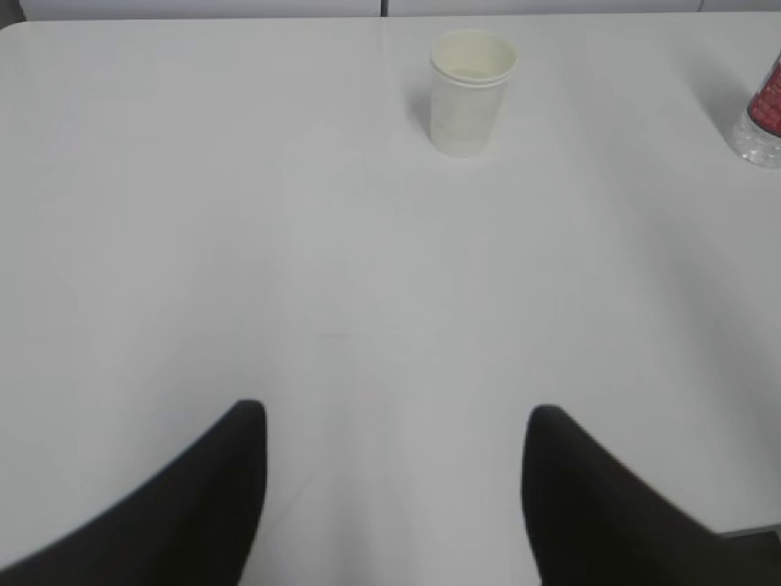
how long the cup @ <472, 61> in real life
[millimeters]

104 mm end to end.

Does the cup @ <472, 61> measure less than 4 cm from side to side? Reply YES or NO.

NO

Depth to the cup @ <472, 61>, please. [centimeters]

Estimated at 51.7 cm.

